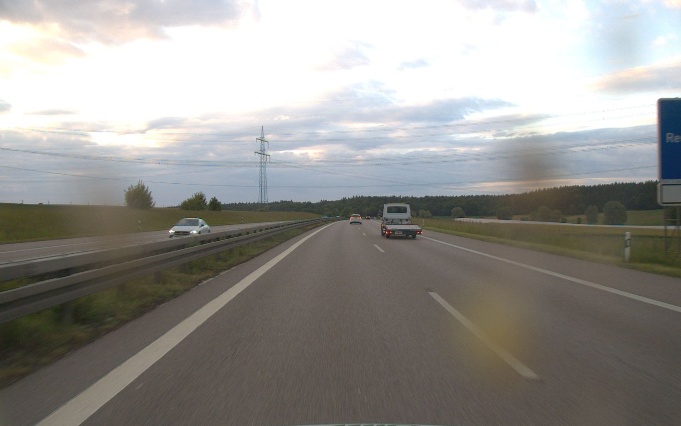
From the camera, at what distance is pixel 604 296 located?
11093 millimetres

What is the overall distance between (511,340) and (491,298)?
3.73 m

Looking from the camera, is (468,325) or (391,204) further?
(391,204)

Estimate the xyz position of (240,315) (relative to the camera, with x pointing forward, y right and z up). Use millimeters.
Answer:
(8827, -1527, -1488)

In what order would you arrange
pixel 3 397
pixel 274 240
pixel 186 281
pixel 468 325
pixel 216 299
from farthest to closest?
pixel 274 240 > pixel 186 281 > pixel 216 299 > pixel 468 325 > pixel 3 397

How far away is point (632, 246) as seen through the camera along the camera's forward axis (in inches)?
727

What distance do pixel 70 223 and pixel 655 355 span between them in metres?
51.7

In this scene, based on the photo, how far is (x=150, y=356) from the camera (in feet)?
20.4

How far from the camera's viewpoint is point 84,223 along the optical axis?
175 ft

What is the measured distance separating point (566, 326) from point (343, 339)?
130 inches

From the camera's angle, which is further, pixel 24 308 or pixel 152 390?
pixel 24 308

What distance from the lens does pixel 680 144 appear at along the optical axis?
59.7 feet

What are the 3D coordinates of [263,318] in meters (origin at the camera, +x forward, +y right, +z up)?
(8.58, -1.13, -1.49)

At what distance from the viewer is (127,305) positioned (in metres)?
9.39

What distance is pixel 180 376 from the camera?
18.0 ft

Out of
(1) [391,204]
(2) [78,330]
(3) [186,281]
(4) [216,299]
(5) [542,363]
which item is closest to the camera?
(5) [542,363]

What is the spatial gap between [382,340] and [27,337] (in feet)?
13.9

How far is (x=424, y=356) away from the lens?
6.35 metres

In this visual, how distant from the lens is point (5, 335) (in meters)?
6.42

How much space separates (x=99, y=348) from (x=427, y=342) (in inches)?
150

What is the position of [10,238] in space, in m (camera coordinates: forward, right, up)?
(36.50, -20.72, -1.51)

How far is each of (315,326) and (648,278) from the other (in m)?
10.2

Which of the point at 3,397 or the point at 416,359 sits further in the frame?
the point at 416,359
